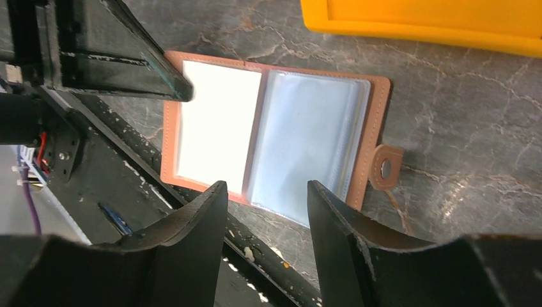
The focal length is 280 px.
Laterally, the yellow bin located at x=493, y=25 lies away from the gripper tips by 9.2 cm to the right.
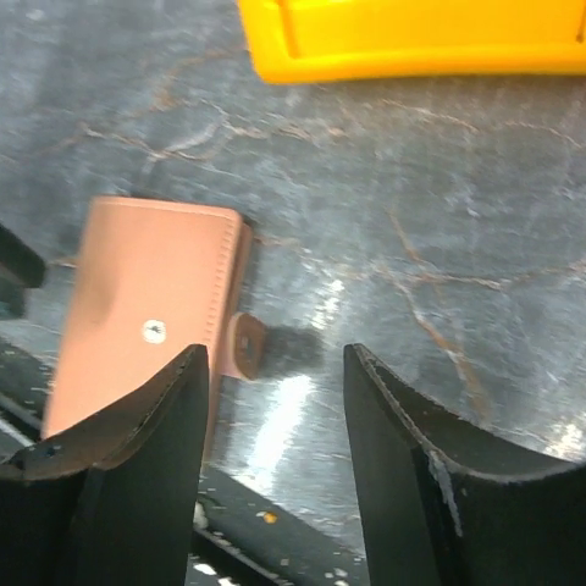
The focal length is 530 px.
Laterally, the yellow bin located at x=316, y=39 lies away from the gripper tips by 1.3 cm to the right.
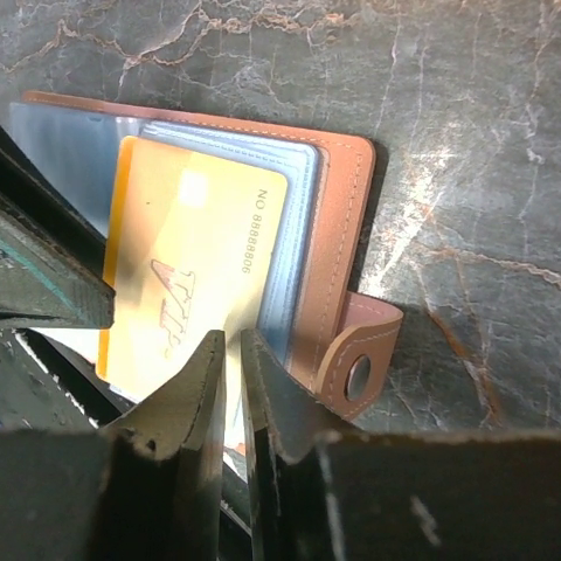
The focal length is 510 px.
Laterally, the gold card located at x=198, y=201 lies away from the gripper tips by 1.1 cm to the left.
